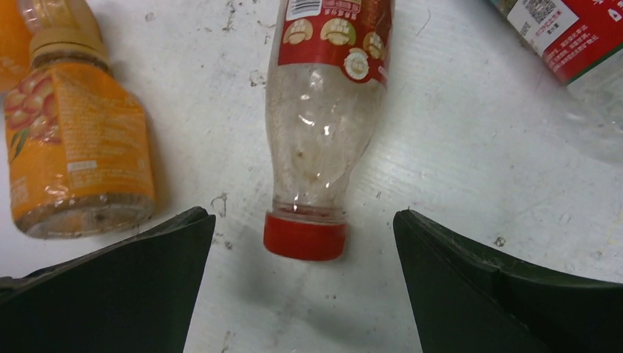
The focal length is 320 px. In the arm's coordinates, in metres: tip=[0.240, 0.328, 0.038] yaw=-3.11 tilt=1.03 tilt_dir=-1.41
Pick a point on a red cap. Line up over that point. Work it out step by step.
Red cap: pixel (305, 237)
Spot straight below the gripper: (302, 215)
Error right in the picture ≈ 0.003 m
Error up in the picture ≈ -0.010 m
Picture right, in the arm's axes = (cos(yaw), sin(yaw)) = (cos(-3.11), sin(-3.11)) = (-1.000, -0.032)
Picture up, in the arm's axes = (-sin(yaw), cos(yaw)) = (0.032, -1.000)
Move = error right · picture right + error up · picture up = 0.003 · (-1.000, -0.032) + (-0.010) · (0.032, -1.000) = (-0.003, 0.010) m
Target = tip + move = (0.240, 0.328) + (-0.003, 0.010) = (0.237, 0.338) m
Distance to move = √((-0.003)² + 0.010²) = 0.010 m
Lined up before the move (within 0.02 m)? 0.010 < 0.02, so yes
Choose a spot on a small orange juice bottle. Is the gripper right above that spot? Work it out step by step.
Small orange juice bottle: pixel (73, 158)
Spot straight below the gripper: (302, 215)
Error right in the picture ≈ -0.104 m
Error up in the picture ≈ 0.026 m
Picture right, in the arm's axes = (cos(yaw), sin(yaw)) = (cos(-3.11), sin(-3.11)) = (-1.000, -0.032)
Picture up, in the arm's axes = (-sin(yaw), cos(yaw)) = (0.032, -1.000)
Move = error right · picture right + error up · picture up = -0.104 · (-1.000, -0.032) + 0.026 · (0.032, -1.000) = (0.105, -0.023) m
Target = tip + move = (0.240, 0.328) + (0.105, -0.023) = (0.345, 0.305) m
Distance to move = √(0.105² + (-0.023)²) = 0.107 m
Lined up (within 0.02 m)? 0.107 ≥ 0.02, so no
